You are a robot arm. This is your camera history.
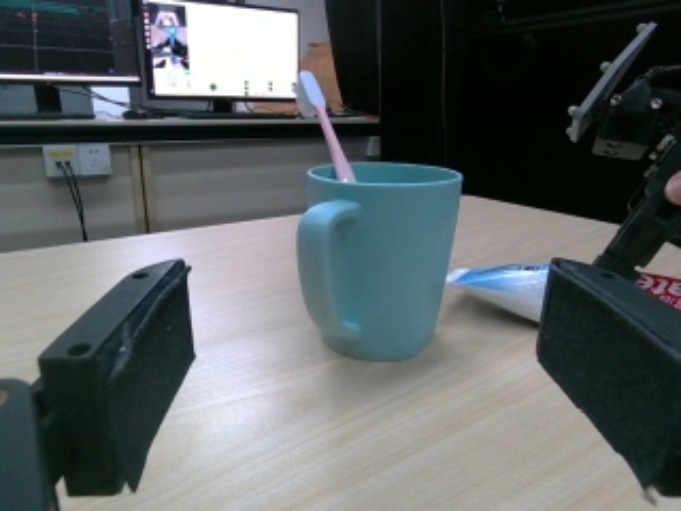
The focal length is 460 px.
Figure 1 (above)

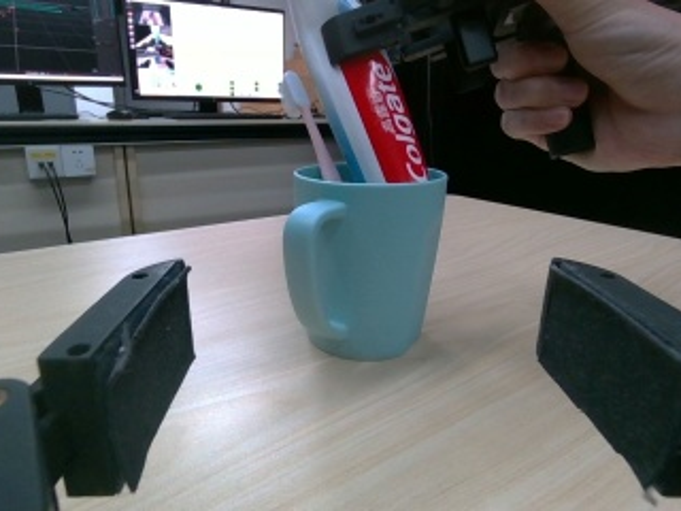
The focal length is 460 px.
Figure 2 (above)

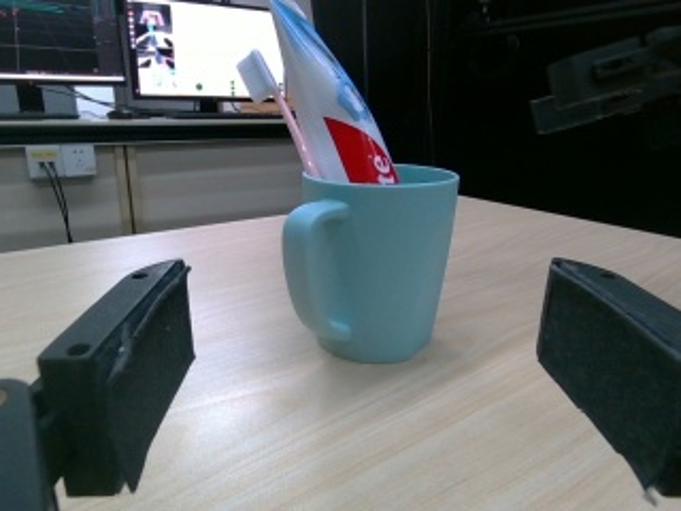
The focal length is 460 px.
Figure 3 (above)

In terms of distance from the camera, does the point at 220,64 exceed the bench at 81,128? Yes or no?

Yes

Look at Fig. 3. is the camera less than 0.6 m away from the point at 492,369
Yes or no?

Yes

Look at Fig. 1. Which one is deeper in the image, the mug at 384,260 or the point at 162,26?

The point at 162,26

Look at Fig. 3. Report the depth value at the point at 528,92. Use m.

1.39 m

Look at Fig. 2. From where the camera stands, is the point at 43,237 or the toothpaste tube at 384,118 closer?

The toothpaste tube at 384,118

